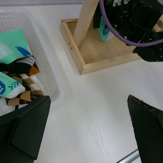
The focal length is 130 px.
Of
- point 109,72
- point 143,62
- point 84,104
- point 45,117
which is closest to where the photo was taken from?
point 45,117

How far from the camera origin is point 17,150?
0.086m

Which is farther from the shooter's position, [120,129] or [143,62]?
[143,62]

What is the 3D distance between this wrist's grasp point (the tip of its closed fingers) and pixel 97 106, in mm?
328

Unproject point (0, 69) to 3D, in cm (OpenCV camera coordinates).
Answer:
(-22.9, -3.4, 38.3)

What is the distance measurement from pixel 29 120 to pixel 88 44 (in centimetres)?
51.4

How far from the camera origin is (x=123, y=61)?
1.819 feet

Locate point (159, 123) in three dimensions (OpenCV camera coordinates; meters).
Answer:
(0.048, 0.026, 0.080)

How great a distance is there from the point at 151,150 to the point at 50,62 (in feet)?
1.093

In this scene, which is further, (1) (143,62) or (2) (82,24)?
(1) (143,62)

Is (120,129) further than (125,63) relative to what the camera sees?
No

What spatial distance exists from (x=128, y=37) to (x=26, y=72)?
31.4 centimetres

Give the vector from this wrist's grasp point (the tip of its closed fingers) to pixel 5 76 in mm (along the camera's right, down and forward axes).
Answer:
(-191, -31, 177)

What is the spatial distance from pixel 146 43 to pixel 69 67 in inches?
11.11

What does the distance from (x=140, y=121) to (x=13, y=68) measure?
1.224 feet

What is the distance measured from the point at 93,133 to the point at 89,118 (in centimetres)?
4.9

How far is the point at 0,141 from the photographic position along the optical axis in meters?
0.070

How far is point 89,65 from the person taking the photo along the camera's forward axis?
1.543 feet

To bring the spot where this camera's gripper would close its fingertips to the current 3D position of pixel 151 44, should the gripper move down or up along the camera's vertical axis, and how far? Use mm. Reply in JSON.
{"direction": "up", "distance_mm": 109}

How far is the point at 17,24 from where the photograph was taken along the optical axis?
45.9cm

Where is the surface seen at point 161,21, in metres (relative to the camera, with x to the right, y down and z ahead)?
(0.367, -0.274, 0.586)

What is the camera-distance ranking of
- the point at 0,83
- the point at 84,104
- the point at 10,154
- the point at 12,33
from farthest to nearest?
the point at 84,104 → the point at 12,33 → the point at 0,83 → the point at 10,154

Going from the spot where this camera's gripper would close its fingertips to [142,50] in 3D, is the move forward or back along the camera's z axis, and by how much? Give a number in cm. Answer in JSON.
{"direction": "forward", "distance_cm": 19.1}

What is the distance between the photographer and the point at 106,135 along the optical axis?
1.411 ft

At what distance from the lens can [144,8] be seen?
295 millimetres

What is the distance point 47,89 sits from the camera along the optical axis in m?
0.418

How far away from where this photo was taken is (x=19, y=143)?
8.7cm
